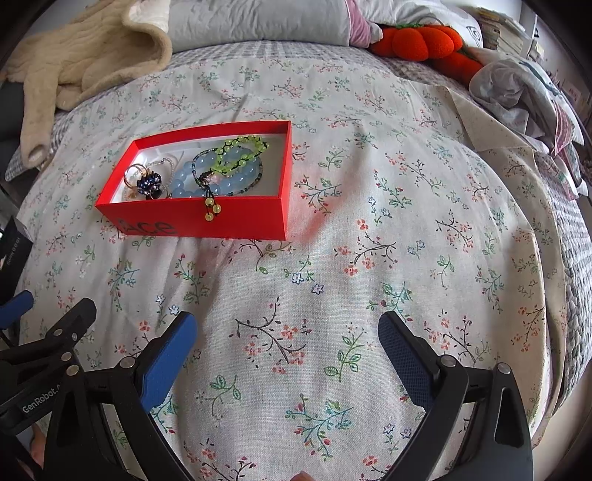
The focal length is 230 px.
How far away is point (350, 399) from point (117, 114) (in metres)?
0.656

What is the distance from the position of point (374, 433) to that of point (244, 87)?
1.702ft

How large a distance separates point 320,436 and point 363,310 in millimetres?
103

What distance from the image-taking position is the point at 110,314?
0.528 ft

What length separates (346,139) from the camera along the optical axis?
0.850ft

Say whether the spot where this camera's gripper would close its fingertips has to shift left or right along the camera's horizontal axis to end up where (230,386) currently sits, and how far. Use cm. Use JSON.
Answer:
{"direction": "left", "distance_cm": 4.2}

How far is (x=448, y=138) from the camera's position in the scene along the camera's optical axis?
0.287 metres

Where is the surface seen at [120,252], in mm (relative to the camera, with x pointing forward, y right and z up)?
(191, -177, -2)

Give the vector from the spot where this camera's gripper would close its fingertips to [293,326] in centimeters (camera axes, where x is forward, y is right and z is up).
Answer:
(3.0, 0.1, -1.8)

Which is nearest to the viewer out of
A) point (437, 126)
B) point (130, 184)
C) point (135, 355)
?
point (135, 355)

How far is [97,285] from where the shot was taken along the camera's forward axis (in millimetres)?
173

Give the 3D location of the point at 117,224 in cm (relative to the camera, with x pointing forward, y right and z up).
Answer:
(18.3, -17.6, 2.7)

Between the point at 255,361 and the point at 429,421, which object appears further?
the point at 255,361

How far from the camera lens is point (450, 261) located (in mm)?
186

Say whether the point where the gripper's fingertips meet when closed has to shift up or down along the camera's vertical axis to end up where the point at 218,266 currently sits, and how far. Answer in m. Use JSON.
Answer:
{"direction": "up", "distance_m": 0.023}

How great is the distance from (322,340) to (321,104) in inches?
14.27

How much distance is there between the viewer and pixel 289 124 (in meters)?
0.178

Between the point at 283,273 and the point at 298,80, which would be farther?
the point at 298,80

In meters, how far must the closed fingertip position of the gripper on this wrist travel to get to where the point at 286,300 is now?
0.041

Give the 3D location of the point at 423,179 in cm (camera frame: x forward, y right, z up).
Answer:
(23.4, 16.2, 8.7)

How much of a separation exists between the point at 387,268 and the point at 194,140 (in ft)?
0.730

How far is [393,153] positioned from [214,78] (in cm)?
35.9

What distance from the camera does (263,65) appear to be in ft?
1.103

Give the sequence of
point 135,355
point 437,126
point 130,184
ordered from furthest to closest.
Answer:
point 437,126
point 130,184
point 135,355

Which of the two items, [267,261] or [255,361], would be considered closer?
[255,361]

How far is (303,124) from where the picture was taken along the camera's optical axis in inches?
10.58

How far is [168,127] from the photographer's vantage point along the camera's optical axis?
0.293m
